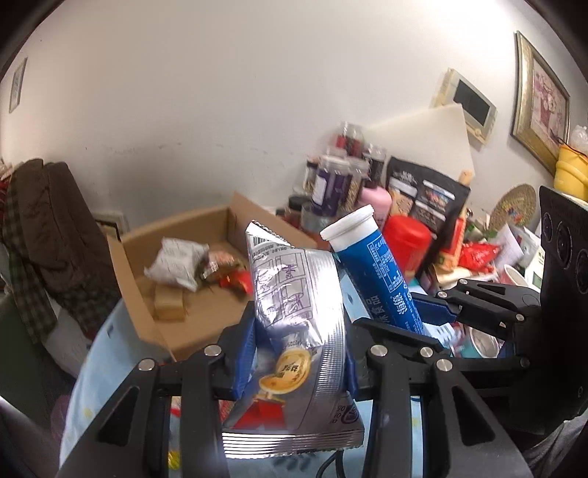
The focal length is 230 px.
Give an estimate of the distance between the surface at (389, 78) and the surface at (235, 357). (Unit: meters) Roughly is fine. 0.68 m
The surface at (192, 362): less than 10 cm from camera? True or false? true
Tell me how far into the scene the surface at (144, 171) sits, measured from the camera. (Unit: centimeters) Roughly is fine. 62 cm
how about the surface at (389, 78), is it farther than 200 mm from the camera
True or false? true
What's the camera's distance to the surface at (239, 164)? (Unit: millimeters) 610 mm
